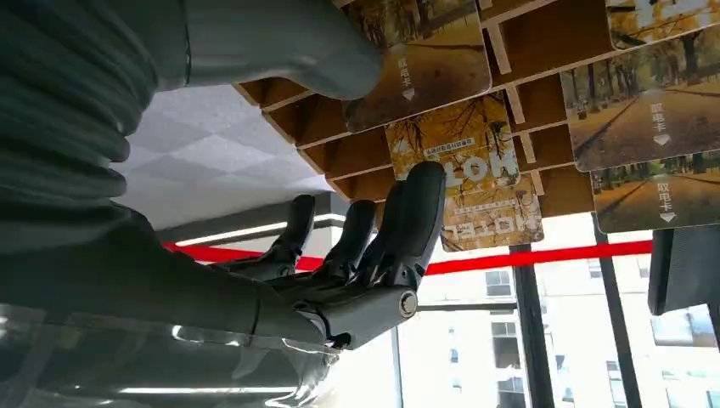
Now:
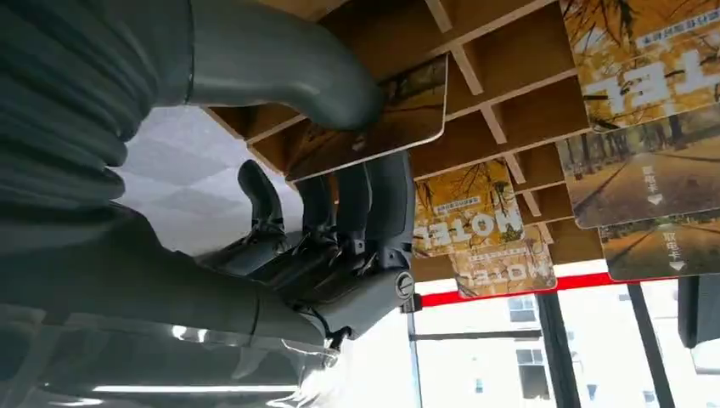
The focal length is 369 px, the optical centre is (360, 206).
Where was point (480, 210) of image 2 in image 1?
[474, 152]
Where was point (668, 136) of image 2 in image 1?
[682, 70]
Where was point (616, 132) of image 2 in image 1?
[626, 65]
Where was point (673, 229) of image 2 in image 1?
[668, 179]
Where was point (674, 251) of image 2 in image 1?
[666, 202]
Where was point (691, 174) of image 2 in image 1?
[701, 113]
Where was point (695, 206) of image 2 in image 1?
[703, 146]
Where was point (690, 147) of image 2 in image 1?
[704, 82]
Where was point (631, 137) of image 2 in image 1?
[642, 71]
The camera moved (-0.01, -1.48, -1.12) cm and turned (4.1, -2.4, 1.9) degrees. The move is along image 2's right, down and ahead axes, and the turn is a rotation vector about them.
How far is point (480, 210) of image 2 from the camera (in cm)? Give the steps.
In image 1: (474, 152)
Lens distortion: small
Corrected for the turn = (474, 152) rotated by (-4.1, 2.4, -1.9) degrees = (489, 174)
Shift in y = 174 - 210 = -36 px
Pixels from centre = 174 - 206 = -32 px
Depth = (focal length * move down - pixels from centre * move ahead) / shift = (369 * (-1.48) - (-32) * (-1.12)) / (-36) = (-546.12 - 35.84) / (-36) = -581.96 / (-36) = 16.2 cm
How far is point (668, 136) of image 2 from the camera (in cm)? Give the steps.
In image 1: (682, 70)
Lens distortion: small
Corrected for the turn = (682, 70) rotated by (-4.1, 2.4, -1.9) degrees = (697, 84)
Shift in y = 84 - 136 = -52 px
Pixels from centre = 84 - 206 = -122 px
Depth = (focal length * move down - pixels from centre * move ahead) / shift = (369 * (-1.48) - (-122) * (-1.12)) / (-52) = (-546.12 - 136.64) / (-52) = -682.76 / (-52) = 13.1 cm
